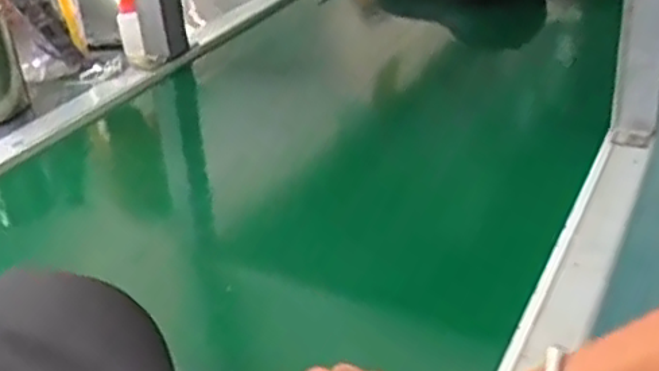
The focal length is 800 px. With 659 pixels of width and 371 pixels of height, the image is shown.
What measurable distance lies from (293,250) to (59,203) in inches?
30.94

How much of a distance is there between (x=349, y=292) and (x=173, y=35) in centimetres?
90.7

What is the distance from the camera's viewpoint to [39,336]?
0.425 metres

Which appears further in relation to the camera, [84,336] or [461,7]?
[461,7]

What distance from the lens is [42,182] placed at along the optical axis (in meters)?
0.973

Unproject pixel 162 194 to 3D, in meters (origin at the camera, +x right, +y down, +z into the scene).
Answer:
(-0.220, 0.012, 1.055)

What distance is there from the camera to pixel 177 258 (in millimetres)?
1075

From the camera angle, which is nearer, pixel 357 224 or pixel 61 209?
pixel 61 209

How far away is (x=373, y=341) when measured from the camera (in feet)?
3.534

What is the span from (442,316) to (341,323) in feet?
2.097

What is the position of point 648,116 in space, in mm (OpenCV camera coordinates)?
(281, -60, 708)

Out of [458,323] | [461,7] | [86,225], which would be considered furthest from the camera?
[458,323]

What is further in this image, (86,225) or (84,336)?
(86,225)

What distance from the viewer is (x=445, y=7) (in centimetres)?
116.5

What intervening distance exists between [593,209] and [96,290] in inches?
14.85

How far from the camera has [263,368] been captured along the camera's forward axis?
109.9 cm

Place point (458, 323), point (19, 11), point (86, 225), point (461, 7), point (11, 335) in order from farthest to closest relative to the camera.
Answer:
point (458, 323) → point (461, 7) → point (86, 225) → point (19, 11) → point (11, 335)

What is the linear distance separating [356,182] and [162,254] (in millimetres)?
616

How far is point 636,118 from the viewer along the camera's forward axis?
0.715 meters

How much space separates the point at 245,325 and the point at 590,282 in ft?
1.998

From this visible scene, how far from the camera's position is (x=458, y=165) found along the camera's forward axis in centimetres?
149.6

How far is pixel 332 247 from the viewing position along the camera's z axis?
170.6 cm

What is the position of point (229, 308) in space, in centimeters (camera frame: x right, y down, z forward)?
(-13.5, 16.6, 108.6)
